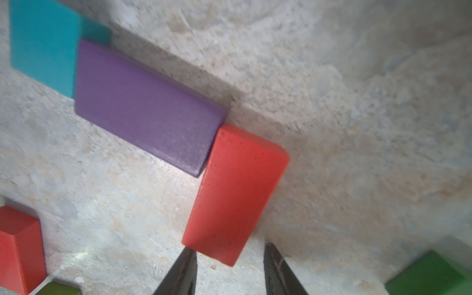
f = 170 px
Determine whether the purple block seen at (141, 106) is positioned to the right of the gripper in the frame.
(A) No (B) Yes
(A) No
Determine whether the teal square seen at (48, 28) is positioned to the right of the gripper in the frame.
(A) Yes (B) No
(B) No
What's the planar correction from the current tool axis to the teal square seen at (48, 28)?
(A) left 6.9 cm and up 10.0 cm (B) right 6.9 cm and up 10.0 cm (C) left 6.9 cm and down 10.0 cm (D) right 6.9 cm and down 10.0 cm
(A) left 6.9 cm and up 10.0 cm
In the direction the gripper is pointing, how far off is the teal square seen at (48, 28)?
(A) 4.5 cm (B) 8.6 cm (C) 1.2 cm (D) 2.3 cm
(C) 1.2 cm
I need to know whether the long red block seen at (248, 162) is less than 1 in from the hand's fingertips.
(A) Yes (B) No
(B) No
